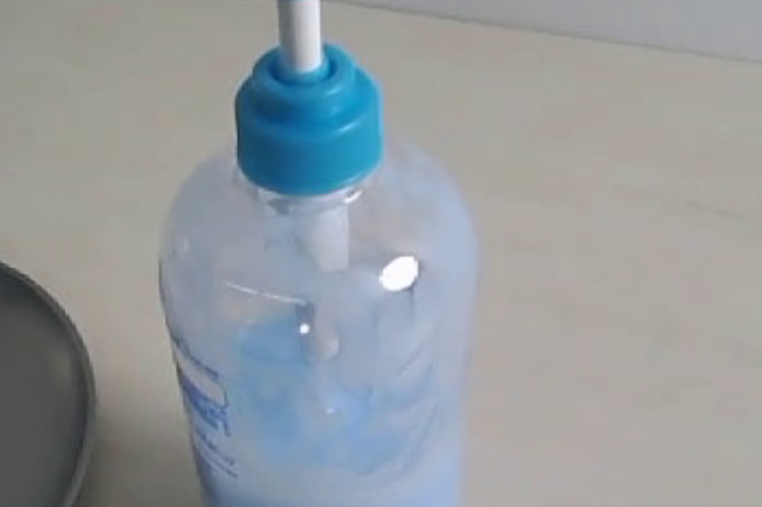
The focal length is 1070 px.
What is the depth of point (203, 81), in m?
0.644
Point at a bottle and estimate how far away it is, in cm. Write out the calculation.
Pixel: (318, 251)
Opposite edges: (160, 266), (467, 215)
Span in pixels = √((467 − 160)² + (266 − 215)²) = 311 px
Real span ≈ 8.1 cm
Depth = focal length × real span ÷ span in pixels = 1070 × 8.1 ÷ 311 = 27.9 cm
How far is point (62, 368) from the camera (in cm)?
47.6
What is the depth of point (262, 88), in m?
0.247
